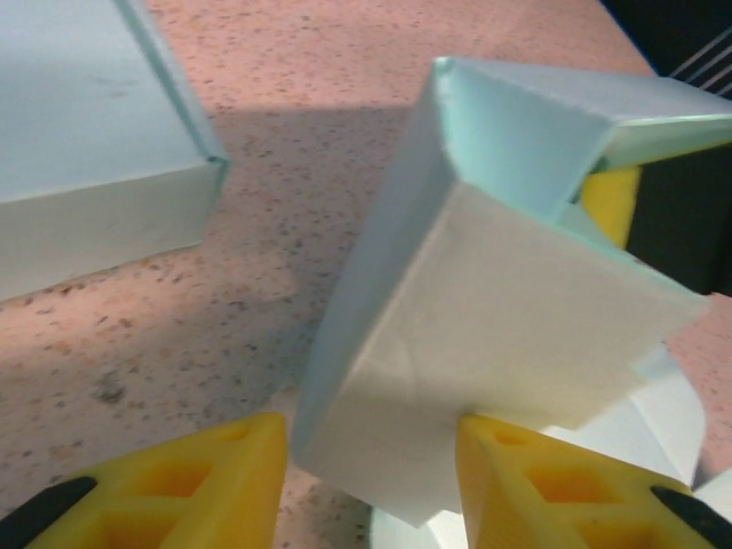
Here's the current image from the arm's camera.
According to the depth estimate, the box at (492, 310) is 0.07m from the camera.
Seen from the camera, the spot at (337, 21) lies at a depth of 0.26m.
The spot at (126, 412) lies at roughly 0.12m from the camera.
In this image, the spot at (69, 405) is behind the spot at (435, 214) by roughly 0.05m.
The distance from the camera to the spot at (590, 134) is 0.08m.
